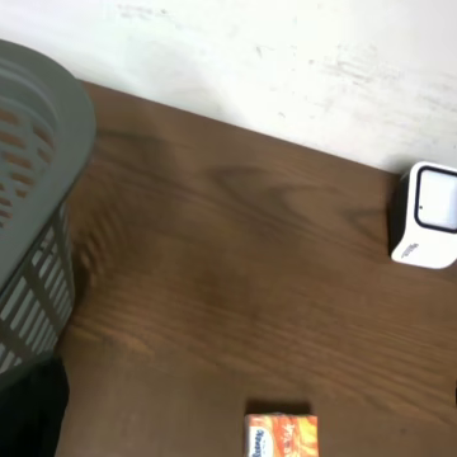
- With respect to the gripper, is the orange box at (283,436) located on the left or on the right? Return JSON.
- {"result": "right"}
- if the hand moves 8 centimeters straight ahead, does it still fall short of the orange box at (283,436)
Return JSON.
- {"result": true}
